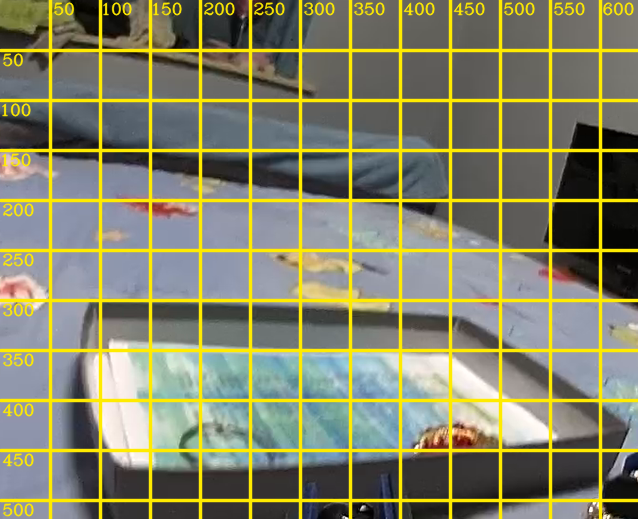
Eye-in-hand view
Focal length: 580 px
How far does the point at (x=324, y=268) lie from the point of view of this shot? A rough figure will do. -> approx. 0.7 m
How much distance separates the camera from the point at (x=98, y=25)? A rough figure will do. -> approx. 2.2 m
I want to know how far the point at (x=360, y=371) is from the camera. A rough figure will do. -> approx. 0.4 m
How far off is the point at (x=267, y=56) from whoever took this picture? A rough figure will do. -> approx. 2.6 m
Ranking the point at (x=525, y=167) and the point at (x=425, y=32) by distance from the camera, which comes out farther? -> the point at (x=425, y=32)
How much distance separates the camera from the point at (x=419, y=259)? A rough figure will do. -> approx. 0.9 m
